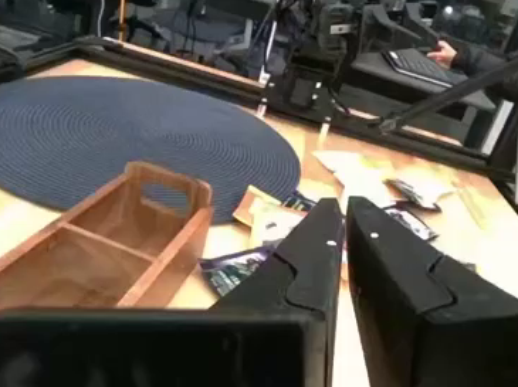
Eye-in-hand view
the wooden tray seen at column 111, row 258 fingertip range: 22.7cm
